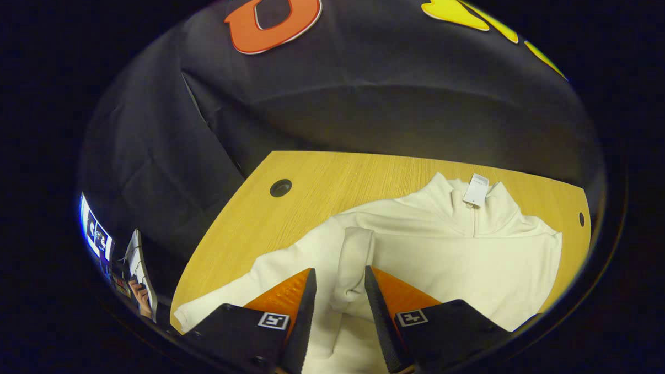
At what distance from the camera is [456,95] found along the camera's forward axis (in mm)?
210

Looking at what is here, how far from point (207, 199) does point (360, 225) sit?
28.02 inches

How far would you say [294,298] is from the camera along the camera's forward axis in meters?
0.093

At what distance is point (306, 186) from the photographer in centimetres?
37.3

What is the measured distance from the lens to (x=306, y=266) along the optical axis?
0.229m

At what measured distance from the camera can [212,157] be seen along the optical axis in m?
0.579

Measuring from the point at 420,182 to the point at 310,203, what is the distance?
0.706ft

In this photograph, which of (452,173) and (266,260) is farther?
(452,173)

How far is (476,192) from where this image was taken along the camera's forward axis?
0.238 m

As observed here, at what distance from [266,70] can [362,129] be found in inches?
11.33

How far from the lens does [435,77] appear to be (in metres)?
0.205

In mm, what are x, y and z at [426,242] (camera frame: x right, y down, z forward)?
(133, 89, 214)

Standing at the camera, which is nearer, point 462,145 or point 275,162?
point 462,145

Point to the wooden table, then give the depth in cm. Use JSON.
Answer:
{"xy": [316, 180], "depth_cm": 37.8}

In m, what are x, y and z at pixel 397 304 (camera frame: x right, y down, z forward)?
(0.037, 0.077, 0.075)

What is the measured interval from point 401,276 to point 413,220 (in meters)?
0.099

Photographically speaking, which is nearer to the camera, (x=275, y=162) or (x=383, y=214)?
(x=383, y=214)

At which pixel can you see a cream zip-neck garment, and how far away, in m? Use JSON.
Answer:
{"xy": [459, 258], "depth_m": 0.179}

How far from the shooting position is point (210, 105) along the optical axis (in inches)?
18.07
